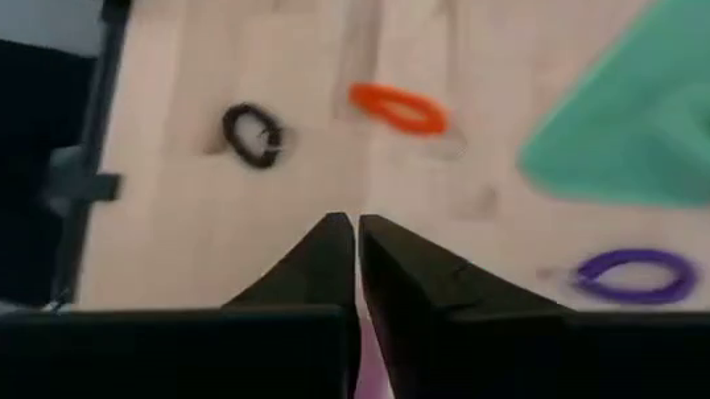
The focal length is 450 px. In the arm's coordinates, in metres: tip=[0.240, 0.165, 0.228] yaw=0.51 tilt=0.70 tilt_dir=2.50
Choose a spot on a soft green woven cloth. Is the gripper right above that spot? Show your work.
Soft green woven cloth: at (627, 147)
Going straight down, the gripper lands at: (415, 263)
Offset right in the picture ≈ 0.124 m
Offset up in the picture ≈ 0.065 m
Picture right, in the arm's axes = (cos(yaw), sin(yaw)) = (cos(0.51), sin(0.51)) = (0.873, 0.488)
Picture up, in the arm's axes = (-sin(yaw), cos(yaw)) = (-0.488, 0.873)
Move = offset right × picture right + offset up × picture up = 0.124 × (0.873, 0.488) + 0.065 × (-0.488, 0.873) = (0.077, 0.117) m
Goal = tip + move = (0.240, 0.165) + (0.077, 0.117) = (0.317, 0.282) m
Distance to move = √(0.077² + 0.117²) = 0.140 m
Lined up (within 0.02 m)? 0.140 ≥ 0.02, so no
